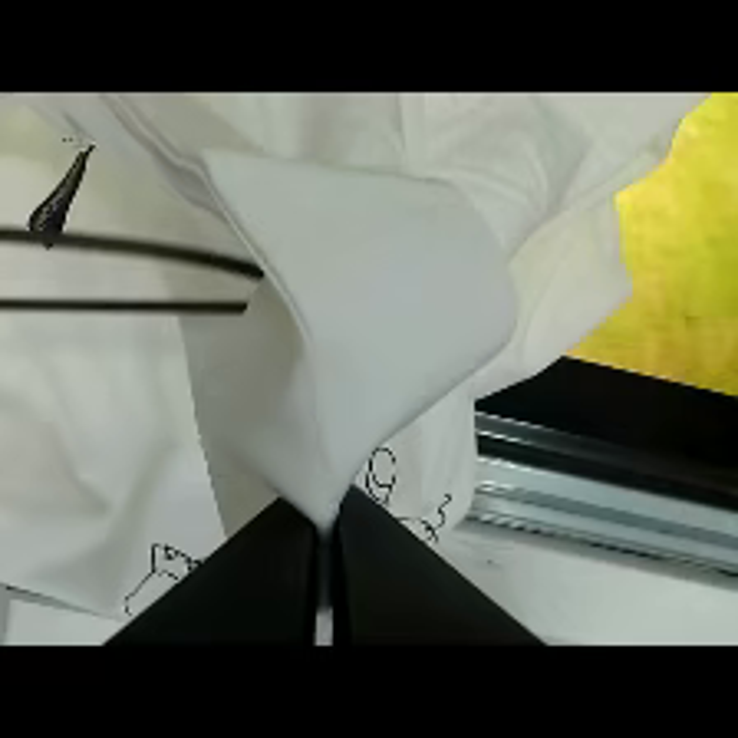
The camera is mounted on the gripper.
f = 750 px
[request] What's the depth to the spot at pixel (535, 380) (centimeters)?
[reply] Close to 39.6 cm.
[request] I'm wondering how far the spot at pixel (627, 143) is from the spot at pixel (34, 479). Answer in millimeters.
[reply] My estimate is 343 mm.
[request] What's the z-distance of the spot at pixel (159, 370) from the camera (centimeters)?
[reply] It's 39.3 cm away.
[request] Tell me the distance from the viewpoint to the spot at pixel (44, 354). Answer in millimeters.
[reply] Close to 393 mm.
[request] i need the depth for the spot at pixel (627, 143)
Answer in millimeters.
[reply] It's about 337 mm away.
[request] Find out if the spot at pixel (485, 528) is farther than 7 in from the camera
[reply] Yes.
